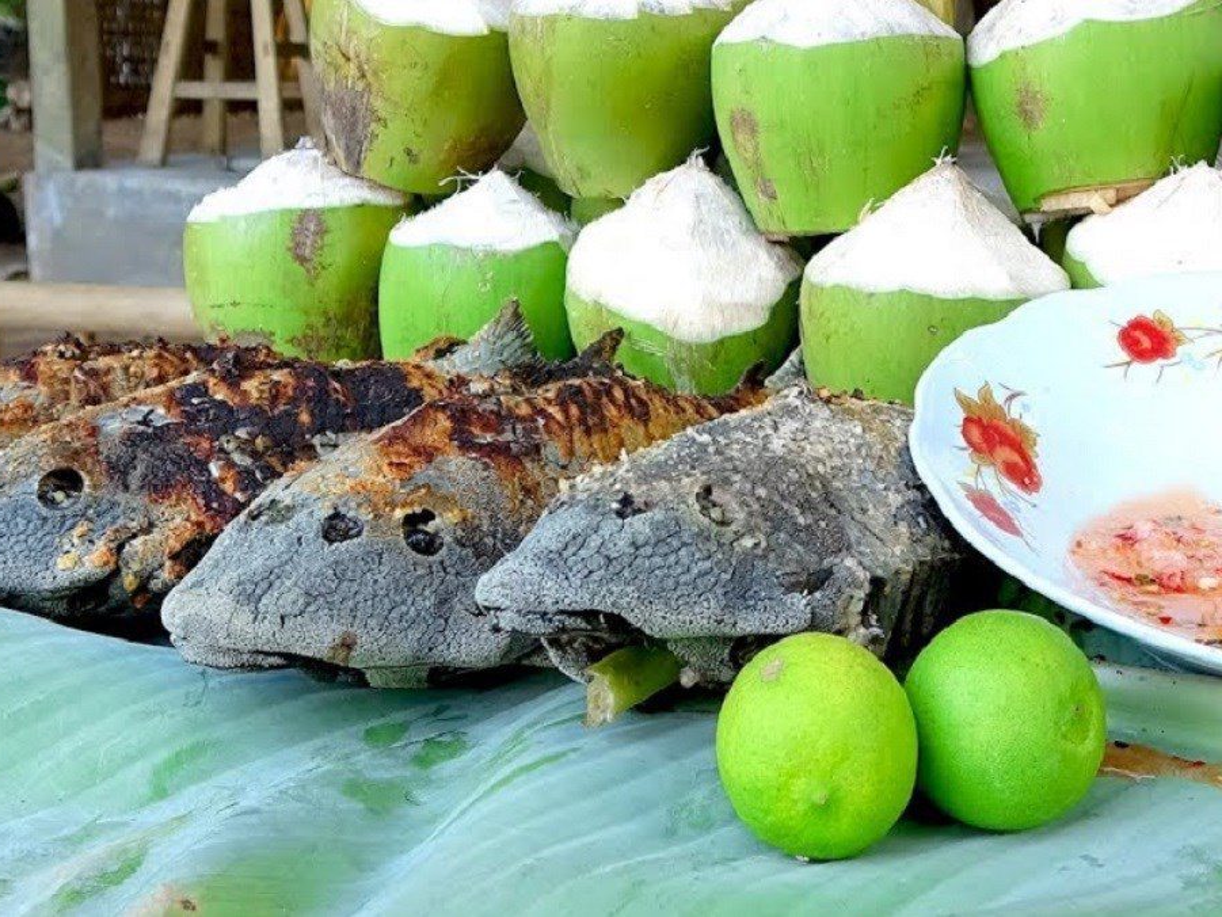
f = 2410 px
**Camera-to-white coconut top at (937, 246) range? (in metres) Return JSON.**
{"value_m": 1.24}

**How far away from the viewer does the green coconut at (913, 284) sit? (in metres) Return JSON.**
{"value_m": 1.24}

**What's the range from the camera to the point at (64, 601)? (in metres) Return JSON.**
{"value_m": 1.22}

**How far does the green coconut at (913, 284) sit from the white coconut top at (937, 246)? (in metres) Return JSON.**
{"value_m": 0.02}

**Give me the range from the camera to the point at (902, 563). (in metres) Return JSON.**
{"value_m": 1.05}

**distance camera the point at (1134, 729)
(in metres) Return JSON.**
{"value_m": 1.03}

**Distance of the point at (1085, 254) from the lens? (in metres) Return JSON.**
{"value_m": 1.26}

